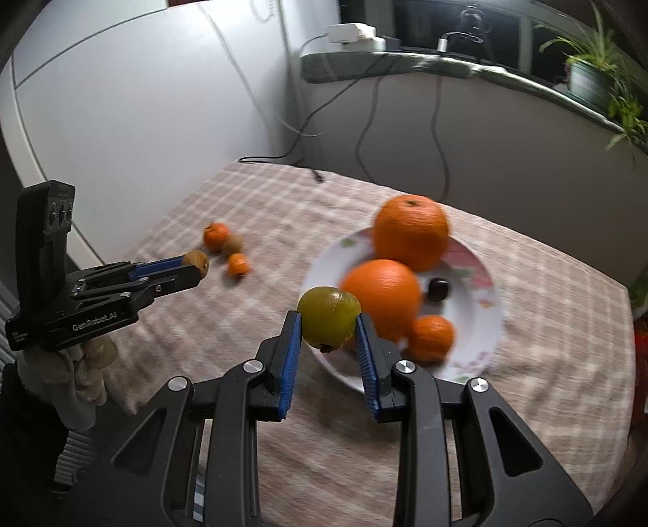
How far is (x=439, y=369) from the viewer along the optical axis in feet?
0.54

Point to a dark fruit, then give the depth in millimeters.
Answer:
[438,288], 211 millimeters

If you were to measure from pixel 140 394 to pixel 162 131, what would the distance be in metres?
0.43

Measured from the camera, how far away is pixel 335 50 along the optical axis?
0.48 meters

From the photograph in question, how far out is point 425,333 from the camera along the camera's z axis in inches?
6.51

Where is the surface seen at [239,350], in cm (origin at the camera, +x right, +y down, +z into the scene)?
(-8.1, 8.8, 21.2)

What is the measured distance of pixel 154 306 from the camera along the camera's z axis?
0.838 ft

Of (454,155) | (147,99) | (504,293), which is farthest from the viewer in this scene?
(454,155)

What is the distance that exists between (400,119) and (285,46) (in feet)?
1.22

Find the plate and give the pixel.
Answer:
(482, 352)

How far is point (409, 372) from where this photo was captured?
0.08m

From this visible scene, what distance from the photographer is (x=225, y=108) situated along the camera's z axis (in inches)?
17.57

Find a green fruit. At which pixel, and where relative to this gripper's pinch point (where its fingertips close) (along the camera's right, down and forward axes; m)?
(329, 318), offset (0.001, -0.006, -0.009)

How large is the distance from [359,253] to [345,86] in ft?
1.57

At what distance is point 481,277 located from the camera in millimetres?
204

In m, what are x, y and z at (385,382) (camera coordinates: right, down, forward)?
(0.020, 0.042, 0.074)

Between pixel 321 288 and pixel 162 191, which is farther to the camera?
pixel 162 191

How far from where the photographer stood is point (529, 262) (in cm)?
23.7

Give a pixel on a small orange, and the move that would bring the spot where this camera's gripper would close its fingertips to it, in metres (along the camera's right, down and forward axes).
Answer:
[431,339], offset (0.075, 0.023, 0.033)

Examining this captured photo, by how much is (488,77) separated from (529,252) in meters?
0.36

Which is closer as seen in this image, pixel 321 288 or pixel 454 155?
pixel 321 288
